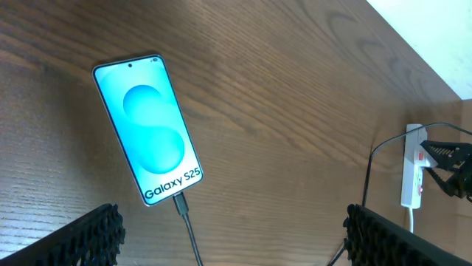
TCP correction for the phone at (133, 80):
10.3 cm to the left and 1.5 cm up.
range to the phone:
23.8 cm.
